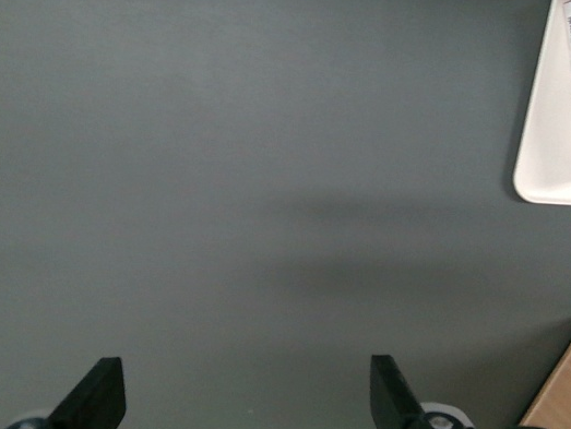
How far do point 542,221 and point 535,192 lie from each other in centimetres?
4.2

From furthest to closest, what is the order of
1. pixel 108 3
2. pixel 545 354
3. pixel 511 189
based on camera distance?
pixel 545 354
pixel 511 189
pixel 108 3

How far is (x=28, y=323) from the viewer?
0.59 metres

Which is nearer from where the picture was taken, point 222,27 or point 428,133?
point 222,27

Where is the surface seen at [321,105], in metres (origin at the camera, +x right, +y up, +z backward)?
(0.043, 0.132, -0.515)

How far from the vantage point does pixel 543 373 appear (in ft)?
2.05

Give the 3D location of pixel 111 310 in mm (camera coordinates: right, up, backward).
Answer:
(-244, -135, -586)

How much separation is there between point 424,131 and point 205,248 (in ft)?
1.04

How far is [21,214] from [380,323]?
1.669 ft

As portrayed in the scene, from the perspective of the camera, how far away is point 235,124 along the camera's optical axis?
1.706ft

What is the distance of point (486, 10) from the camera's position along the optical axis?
490mm

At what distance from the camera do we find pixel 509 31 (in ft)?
1.63

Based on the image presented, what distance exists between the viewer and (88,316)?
587mm

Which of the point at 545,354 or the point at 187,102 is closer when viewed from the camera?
the point at 187,102

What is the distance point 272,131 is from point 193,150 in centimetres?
10.1

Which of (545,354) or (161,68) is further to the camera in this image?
(545,354)

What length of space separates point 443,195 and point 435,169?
0.04 m

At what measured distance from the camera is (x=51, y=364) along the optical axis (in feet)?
2.00

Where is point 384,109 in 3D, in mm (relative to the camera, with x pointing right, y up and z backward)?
(120, 127, -518)

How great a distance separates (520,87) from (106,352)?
65.2 cm

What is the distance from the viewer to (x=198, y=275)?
0.57 meters

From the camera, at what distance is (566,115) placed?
1.711 feet

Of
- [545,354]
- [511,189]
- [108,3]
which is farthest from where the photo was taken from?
[545,354]
